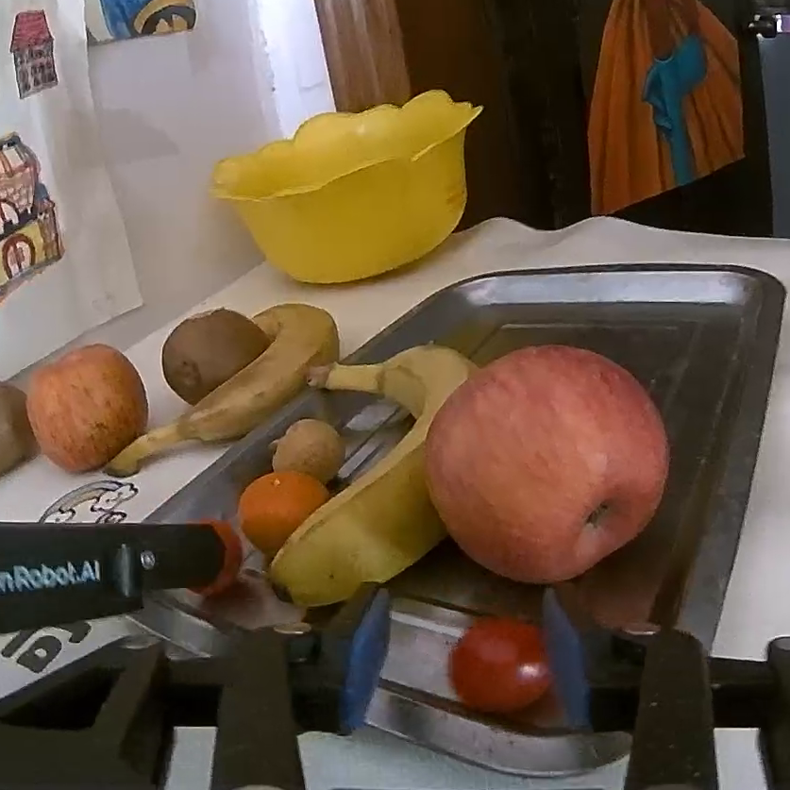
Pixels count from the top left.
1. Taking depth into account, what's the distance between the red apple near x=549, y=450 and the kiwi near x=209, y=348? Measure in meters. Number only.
0.226
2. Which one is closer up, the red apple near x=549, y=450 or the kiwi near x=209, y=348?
red apple
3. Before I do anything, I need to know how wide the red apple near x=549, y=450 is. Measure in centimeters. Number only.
6.6
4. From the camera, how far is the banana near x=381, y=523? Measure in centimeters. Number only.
21.1
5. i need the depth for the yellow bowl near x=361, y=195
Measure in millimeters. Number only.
441
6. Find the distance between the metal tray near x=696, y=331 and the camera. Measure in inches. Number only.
13.0
